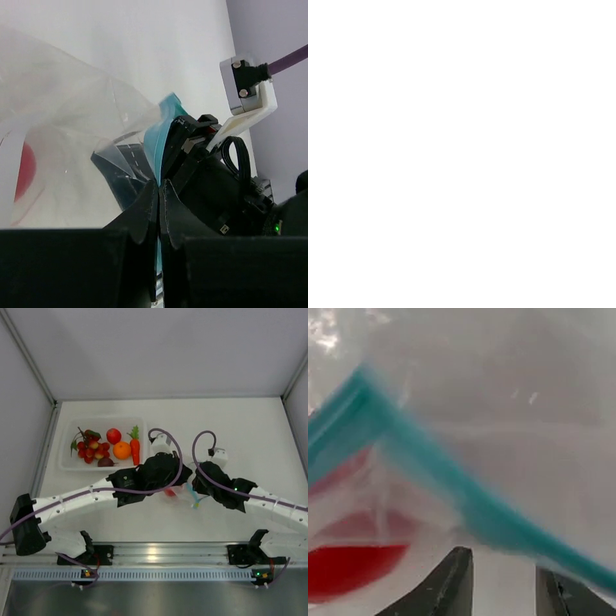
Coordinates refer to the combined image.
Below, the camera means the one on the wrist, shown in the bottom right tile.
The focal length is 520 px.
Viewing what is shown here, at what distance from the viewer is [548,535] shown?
0.742 feet

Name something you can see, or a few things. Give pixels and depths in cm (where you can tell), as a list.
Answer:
- red fruit (317, 561): 19.9 cm
- teal strip (477, 511)

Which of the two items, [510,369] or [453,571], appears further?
[510,369]

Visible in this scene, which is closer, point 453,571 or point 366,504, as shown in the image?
point 453,571

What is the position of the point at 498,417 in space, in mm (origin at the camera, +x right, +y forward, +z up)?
(17, 237, 20)

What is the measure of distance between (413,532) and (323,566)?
1.86 inches

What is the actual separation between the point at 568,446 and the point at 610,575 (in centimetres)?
6.0

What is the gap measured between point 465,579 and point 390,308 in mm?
175

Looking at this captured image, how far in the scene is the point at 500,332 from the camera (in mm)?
244

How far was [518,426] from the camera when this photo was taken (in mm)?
234

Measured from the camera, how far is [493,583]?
0.829ft

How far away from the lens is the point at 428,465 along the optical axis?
22.6cm

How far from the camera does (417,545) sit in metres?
0.237

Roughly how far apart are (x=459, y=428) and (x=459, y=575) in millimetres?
126

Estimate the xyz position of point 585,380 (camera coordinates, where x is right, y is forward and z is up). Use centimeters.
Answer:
(5.5, 22.9, 3.6)

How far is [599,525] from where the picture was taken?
0.733 ft

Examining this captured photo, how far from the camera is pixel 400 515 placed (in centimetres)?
23.1

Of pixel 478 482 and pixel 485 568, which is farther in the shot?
pixel 485 568
